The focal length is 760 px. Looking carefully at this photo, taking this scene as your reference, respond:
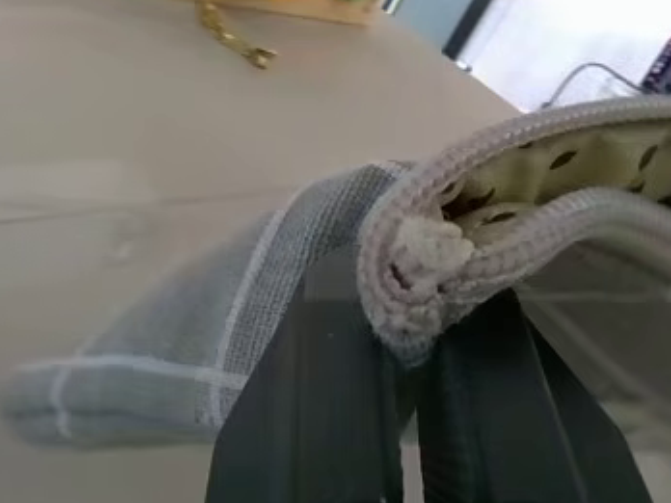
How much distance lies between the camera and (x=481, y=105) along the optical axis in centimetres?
66.0

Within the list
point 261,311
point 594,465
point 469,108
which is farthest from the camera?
point 469,108

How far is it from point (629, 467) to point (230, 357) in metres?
0.059

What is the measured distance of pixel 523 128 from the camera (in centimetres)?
7.7

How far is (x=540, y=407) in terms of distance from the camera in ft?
0.213

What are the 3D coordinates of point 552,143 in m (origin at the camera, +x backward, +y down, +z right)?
(-0.079, -0.011, 0.022)

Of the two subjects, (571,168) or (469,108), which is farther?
(469,108)

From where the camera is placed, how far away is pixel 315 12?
62.6 centimetres

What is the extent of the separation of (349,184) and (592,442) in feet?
0.165

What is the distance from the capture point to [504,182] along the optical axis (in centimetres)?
7.8

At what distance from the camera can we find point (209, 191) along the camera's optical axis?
0.323 m

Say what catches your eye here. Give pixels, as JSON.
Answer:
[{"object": "soft plaid pouch", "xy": [627, 247]}]

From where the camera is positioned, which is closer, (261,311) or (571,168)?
(571,168)

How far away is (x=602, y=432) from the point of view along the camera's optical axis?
6.5cm

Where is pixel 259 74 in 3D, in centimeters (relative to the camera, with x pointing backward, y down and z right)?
(-46.6, -10.9, -4.7)

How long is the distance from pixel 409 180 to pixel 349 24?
2.074ft

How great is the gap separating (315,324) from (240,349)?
4.0 cm

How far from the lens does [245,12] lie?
553 millimetres
